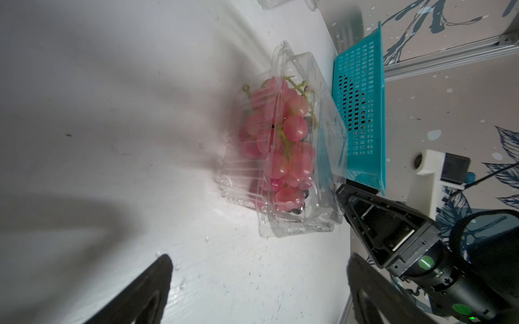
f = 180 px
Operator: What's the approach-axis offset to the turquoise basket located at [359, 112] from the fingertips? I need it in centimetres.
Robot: 33.0 centimetres
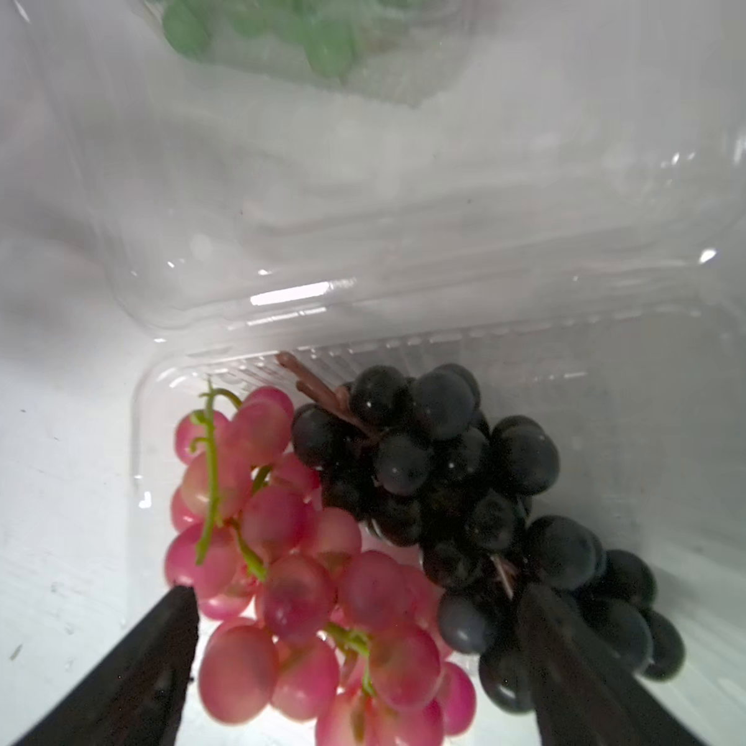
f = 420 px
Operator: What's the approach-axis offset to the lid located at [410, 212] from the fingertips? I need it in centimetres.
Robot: 12.0 centimetres
